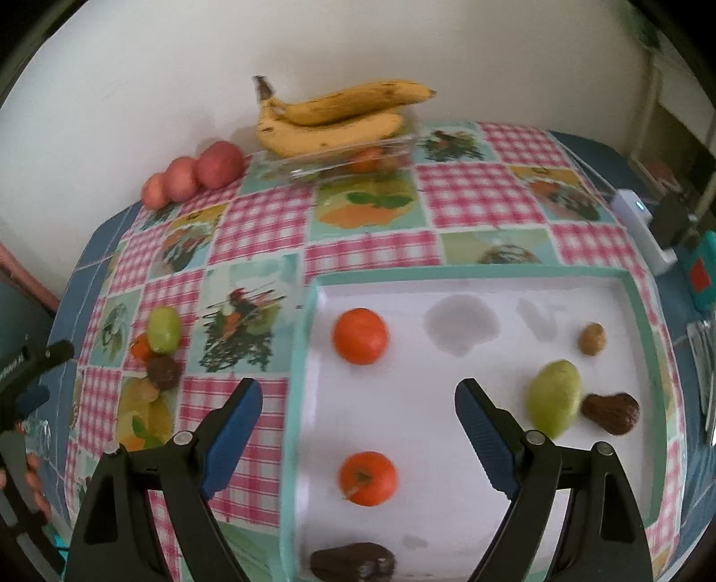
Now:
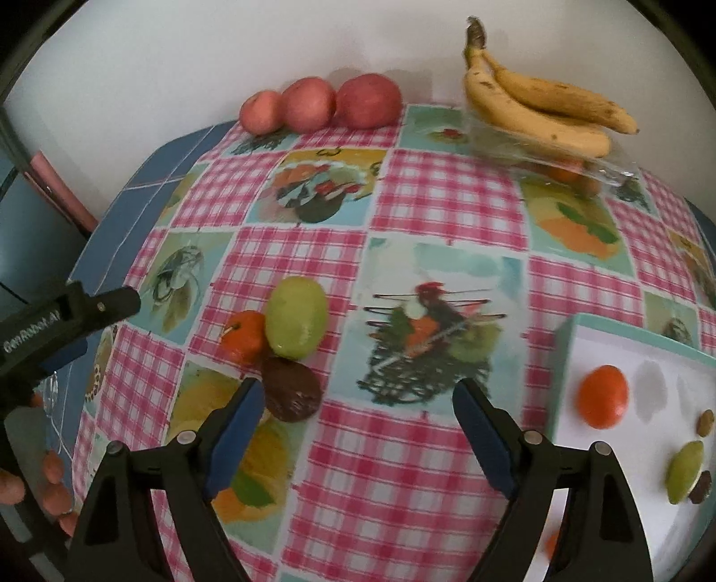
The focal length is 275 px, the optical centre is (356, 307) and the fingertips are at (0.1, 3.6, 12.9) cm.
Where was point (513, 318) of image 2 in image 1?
[290, 296]
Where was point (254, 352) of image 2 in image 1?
[146, 355]
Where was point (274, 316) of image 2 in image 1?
[149, 331]
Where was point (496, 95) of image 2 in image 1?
[274, 134]
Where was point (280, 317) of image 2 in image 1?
[151, 330]
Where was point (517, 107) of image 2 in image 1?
[294, 135]
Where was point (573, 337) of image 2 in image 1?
[318, 297]
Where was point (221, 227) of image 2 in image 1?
[135, 287]
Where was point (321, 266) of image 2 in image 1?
[183, 297]
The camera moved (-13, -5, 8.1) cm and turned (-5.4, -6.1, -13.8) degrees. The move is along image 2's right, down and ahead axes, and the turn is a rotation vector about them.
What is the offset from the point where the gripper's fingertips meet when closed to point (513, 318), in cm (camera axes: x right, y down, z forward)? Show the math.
In image 1: (290, 296)
Lens distortion: too large to triangulate
Depth by eye ~ 16.0 cm
Right of the camera ~ 10.3 cm
Down from the camera ~ 0.7 cm
From the fingertips = (right, down, depth) - fingertips = (10.3, 0.7, 16.0) - (0.1, 3.6, 12.9) = (10.2, -2.9, 3.1) cm
Would closing now pinch that exact spot? no
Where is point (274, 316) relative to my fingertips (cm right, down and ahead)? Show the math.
In image 1: (149, 331)
Lens distortion: too large to triangulate
Depth by eye ~ 15.2 cm
Right of the camera ~ -4.7 cm
Down from the camera ~ 0.5 cm
From the fingertips = (right, down, depth) - fingertips = (-4.7, 0.5, 15.2) - (0.1, 3.6, 12.9) = (-4.8, -3.1, 2.3) cm
Would closing now pinch that exact spot? no
